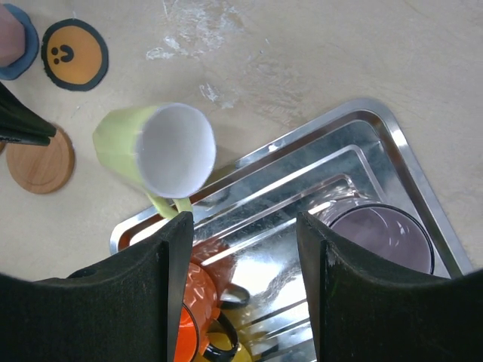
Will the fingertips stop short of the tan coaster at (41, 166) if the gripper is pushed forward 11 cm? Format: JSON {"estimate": true}
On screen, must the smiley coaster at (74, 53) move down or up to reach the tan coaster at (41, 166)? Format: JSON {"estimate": "down"}
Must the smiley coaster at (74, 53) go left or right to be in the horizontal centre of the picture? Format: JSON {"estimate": "right"}
